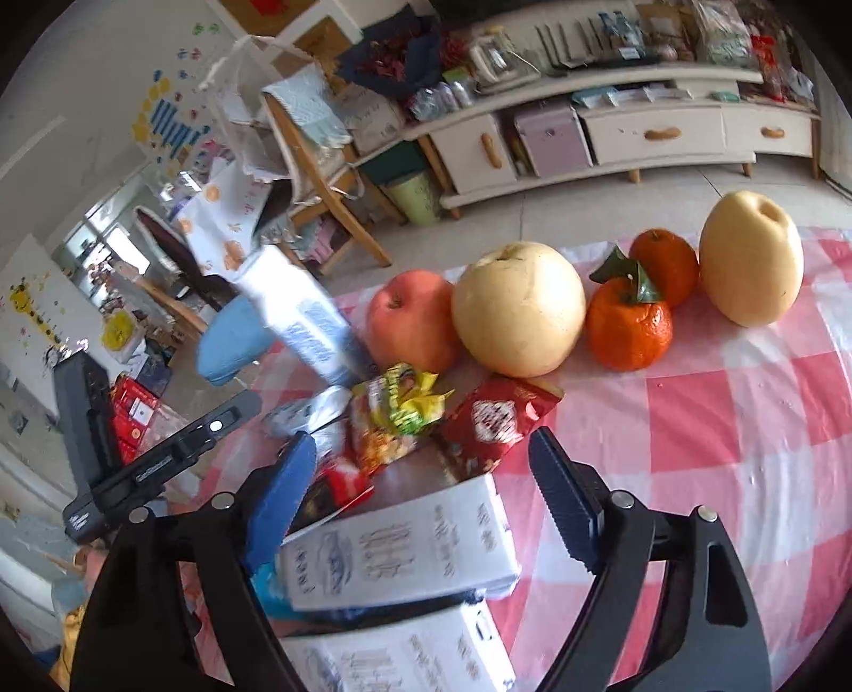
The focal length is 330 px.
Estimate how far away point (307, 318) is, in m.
0.218
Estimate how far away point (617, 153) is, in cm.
82.1
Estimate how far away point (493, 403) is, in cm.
16.9
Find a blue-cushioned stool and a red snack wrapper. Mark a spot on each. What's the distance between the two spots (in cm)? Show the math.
Blue-cushioned stool: at (235, 339), depth ≈ 62.3 cm
Red snack wrapper: at (501, 412), depth ≈ 16.5 cm
Difference across the image ≈ 44.5 cm
Depth difference = 62.3 − 16.5 = 45.8 cm
Distance = √(difference across the image² + depth difference²) = √(44.5² + 45.8²) = 63.9 cm
